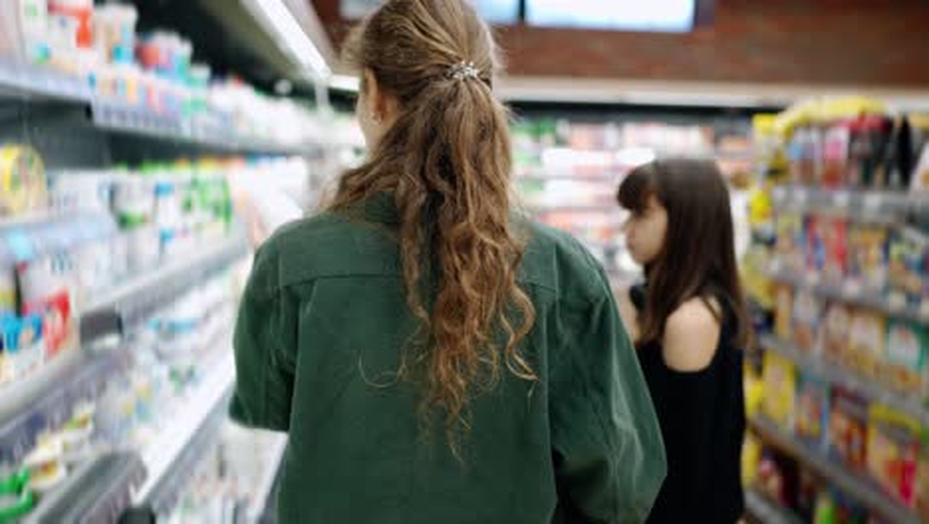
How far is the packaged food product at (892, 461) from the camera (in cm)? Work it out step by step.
Endpoints: (873, 403), (913, 506)
True size ~ 37.0 cm
Size in the image = sqrt((913 - 873)**2 + (506 - 403)**2) = 110 px
Focal length ~ 800 px
Distance = focal length * true size / size in the image = 800 * 37.0 / 110 = 269.1 cm
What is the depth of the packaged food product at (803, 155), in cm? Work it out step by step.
Endpoints: (805, 127), (805, 184)
True size ~ 23.9 cm
Size in the image = 184 - 127 = 57 px
Distance = focal length * true size / size in the image = 800 * 23.9 / 57 = 335.4 cm
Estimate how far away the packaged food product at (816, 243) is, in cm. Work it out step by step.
Endpoints: (813, 214), (816, 273)
True size ~ 24.2 cm
Size in the image = sqrt((816 - 813)**2 + (273 - 214)**2) = 59 px
Distance = focal length * true size / size in the image = 800 * 24.2 / 59 = 328.1 cm
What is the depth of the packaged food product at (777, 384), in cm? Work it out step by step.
Endpoints: (780, 354), (776, 422)
True size ~ 30.2 cm
Size in the image = sqrt((780 - 776)**2 + (422 - 354)**2) = 68 px
Distance = focal length * true size / size in the image = 800 * 30.2 / 68 = 355.3 cm
